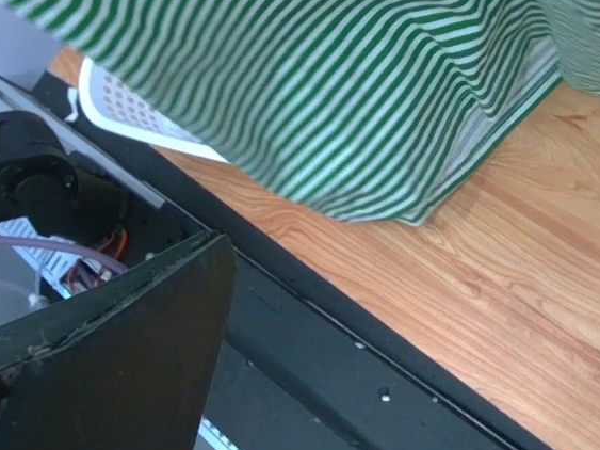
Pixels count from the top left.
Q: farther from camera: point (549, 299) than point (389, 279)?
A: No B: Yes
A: A: No
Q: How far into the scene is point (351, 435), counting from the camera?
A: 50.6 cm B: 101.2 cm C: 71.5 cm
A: A: 50.6 cm
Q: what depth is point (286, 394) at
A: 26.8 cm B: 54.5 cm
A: B: 54.5 cm
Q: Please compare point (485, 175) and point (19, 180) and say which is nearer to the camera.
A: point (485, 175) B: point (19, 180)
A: A: point (485, 175)
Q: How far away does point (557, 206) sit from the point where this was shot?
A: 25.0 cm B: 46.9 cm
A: B: 46.9 cm
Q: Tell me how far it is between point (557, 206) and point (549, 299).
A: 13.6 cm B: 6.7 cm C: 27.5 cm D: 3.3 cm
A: B: 6.7 cm
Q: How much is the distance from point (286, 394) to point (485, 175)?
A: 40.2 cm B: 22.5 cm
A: B: 22.5 cm
